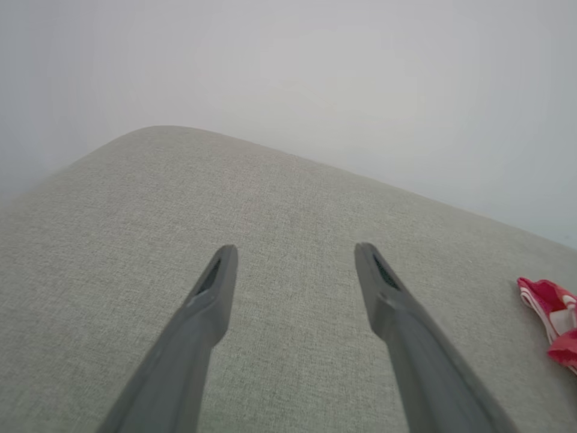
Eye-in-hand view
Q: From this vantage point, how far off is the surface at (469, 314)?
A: Estimated at 25 centimeters.
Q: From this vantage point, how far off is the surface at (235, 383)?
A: Estimated at 18 centimeters.
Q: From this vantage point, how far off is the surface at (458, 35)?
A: Estimated at 45 centimeters.
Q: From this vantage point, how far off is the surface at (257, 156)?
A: Estimated at 43 centimeters.
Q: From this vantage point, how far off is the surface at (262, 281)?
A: Estimated at 24 centimeters.
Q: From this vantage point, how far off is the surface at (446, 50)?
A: Estimated at 47 centimeters.
